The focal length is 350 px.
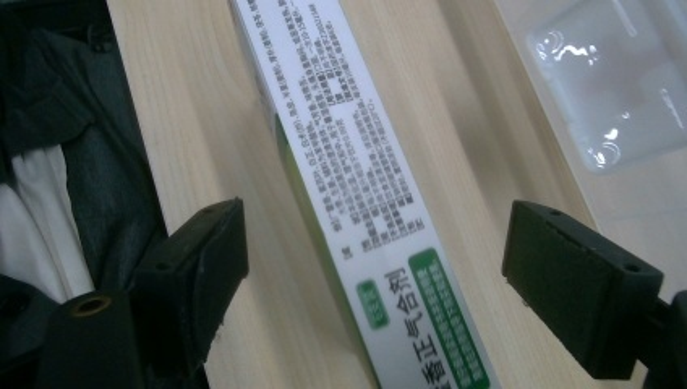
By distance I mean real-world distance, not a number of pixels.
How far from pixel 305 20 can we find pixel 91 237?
0.24 m

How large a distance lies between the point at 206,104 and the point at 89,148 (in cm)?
14.4

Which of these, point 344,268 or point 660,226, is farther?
point 660,226

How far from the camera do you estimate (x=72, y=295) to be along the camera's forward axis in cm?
23.1

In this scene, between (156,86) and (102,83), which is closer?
(156,86)

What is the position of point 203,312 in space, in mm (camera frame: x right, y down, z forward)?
(-28, 24, 71)

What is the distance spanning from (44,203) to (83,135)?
0.06 m

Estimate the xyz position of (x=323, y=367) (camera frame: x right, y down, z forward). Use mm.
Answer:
(-9, 82, 167)

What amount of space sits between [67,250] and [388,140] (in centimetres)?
25.1

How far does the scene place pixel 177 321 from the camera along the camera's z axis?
63 millimetres

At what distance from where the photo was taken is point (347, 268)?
85mm

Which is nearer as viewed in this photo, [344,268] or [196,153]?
[344,268]

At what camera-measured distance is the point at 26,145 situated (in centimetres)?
24.5

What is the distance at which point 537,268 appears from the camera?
8.6 centimetres

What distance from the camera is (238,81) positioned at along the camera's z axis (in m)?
0.18

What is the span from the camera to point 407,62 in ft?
0.65

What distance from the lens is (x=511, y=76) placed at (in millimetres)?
205

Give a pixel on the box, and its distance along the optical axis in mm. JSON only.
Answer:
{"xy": [357, 187], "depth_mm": 88}
